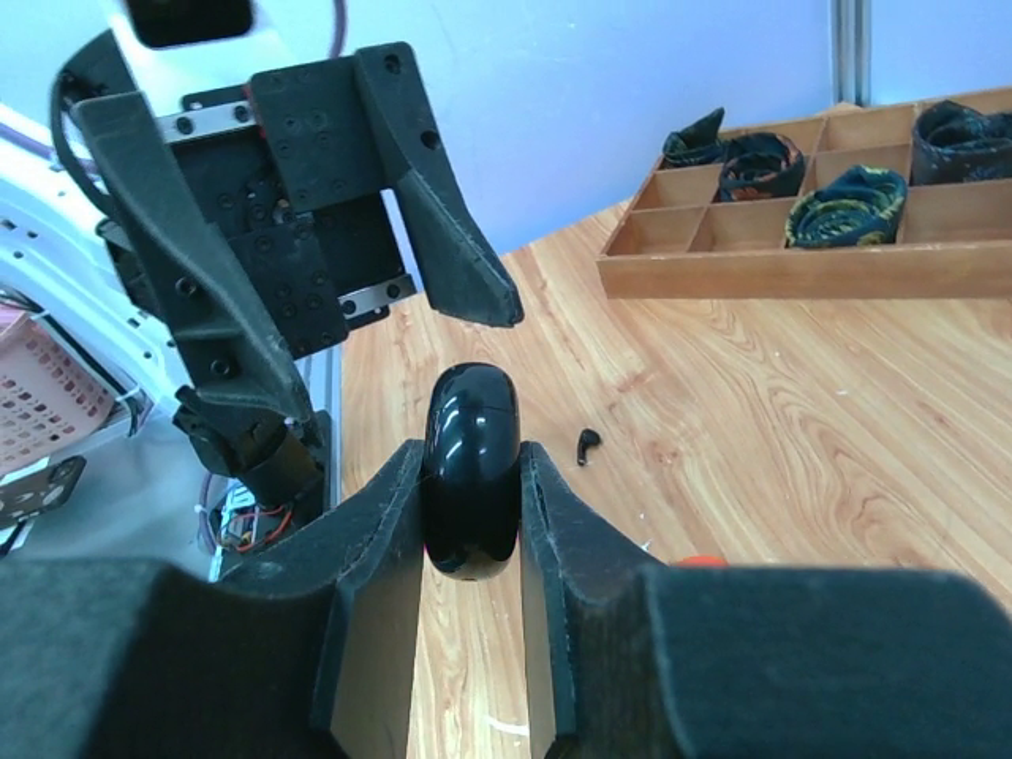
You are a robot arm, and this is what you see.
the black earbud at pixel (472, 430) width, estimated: 2.0 centimeters
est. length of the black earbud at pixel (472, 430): 4.5 centimeters
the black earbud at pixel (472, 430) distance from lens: 12.3 centimeters
